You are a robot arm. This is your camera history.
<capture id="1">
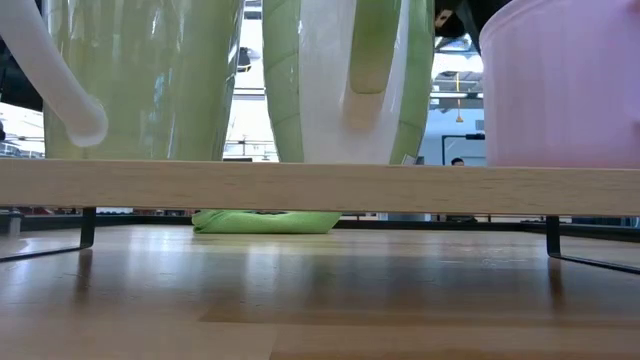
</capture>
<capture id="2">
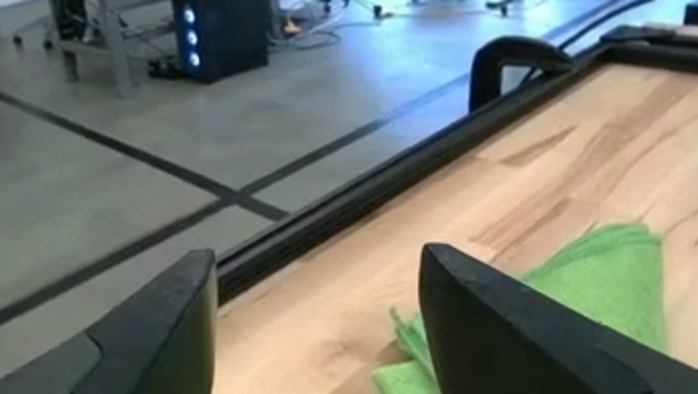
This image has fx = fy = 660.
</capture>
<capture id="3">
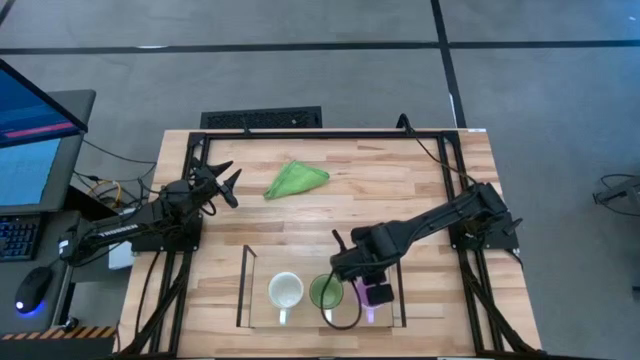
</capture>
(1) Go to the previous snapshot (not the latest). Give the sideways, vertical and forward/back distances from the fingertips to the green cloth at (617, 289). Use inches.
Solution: 6.5 to the right; 4.3 down; 7.0 forward
